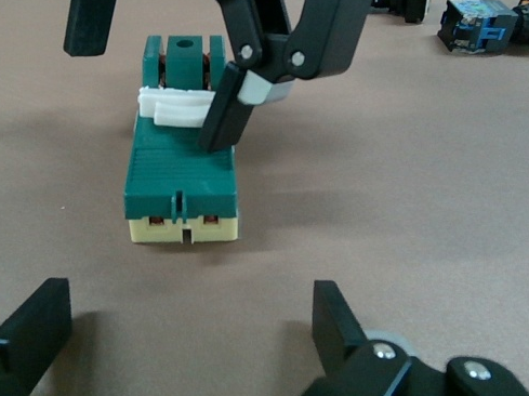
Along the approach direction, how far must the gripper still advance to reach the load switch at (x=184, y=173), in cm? Approximately 0.7cm
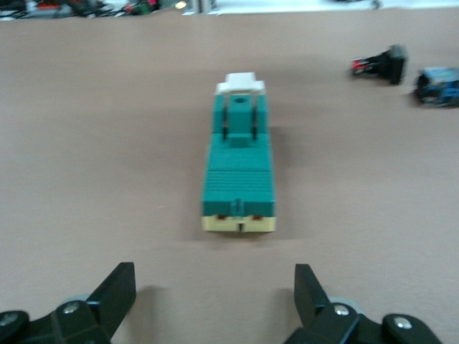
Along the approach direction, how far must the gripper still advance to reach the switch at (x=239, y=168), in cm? Approximately 2.2cm
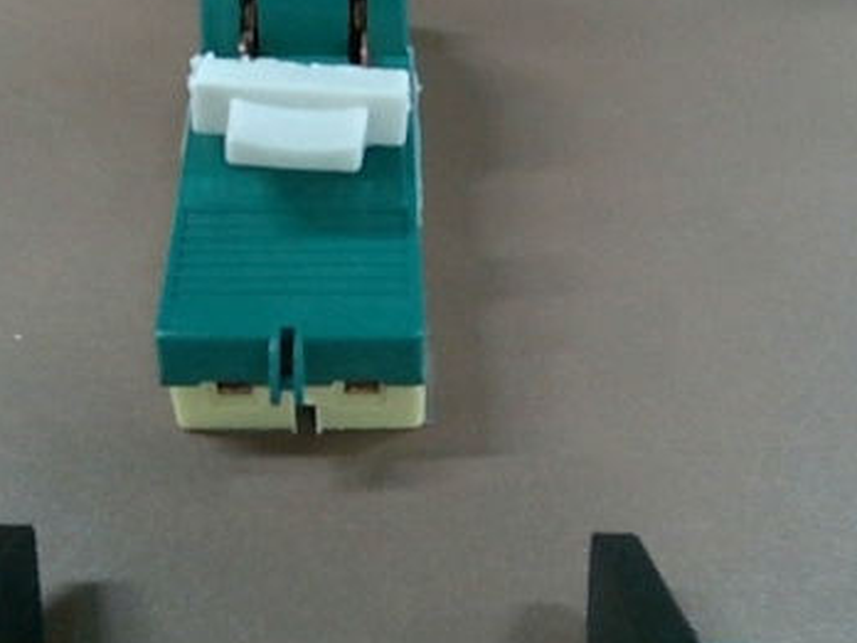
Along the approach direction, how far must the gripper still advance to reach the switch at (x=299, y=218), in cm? Approximately 0.7cm
